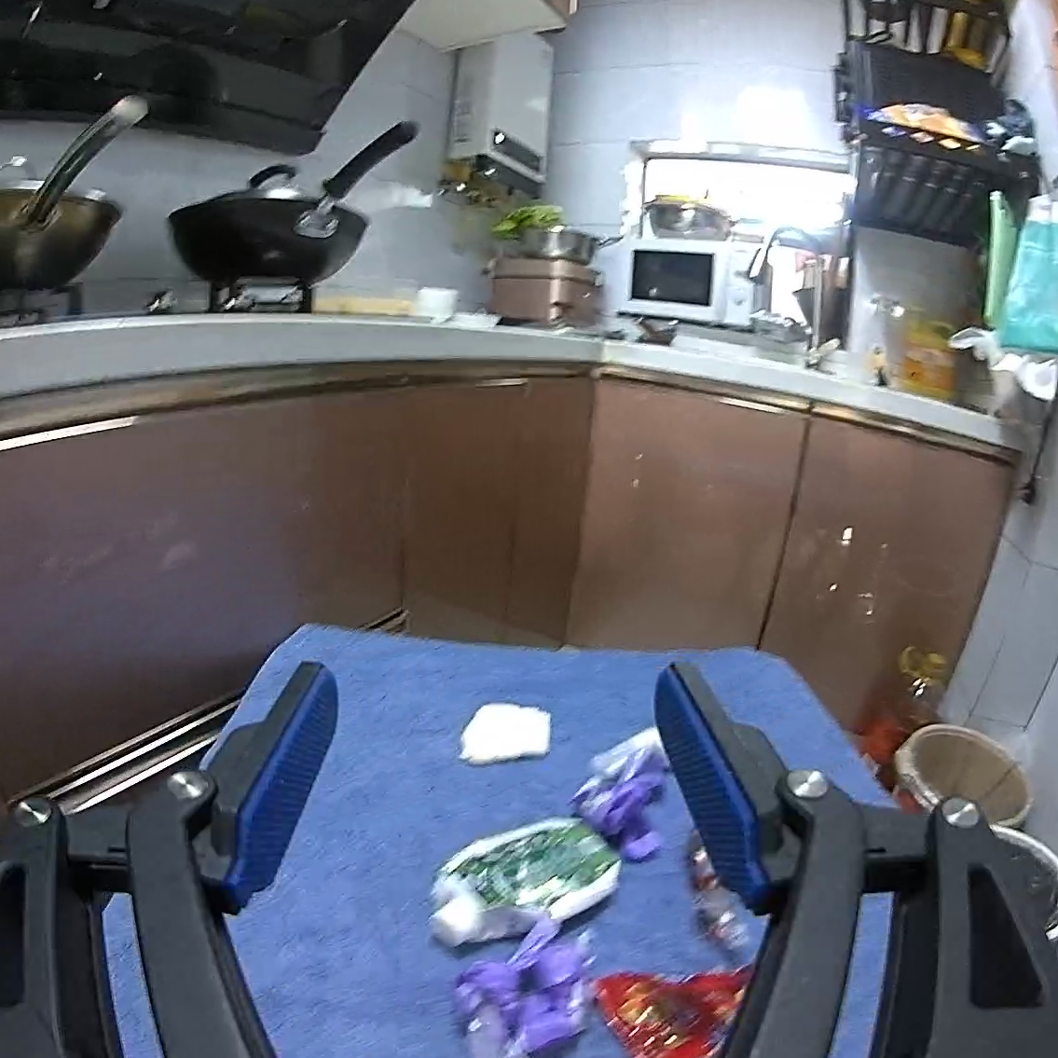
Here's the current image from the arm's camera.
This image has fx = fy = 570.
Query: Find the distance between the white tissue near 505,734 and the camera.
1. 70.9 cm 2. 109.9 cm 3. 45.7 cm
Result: 3
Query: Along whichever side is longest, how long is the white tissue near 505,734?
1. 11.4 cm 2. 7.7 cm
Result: 2
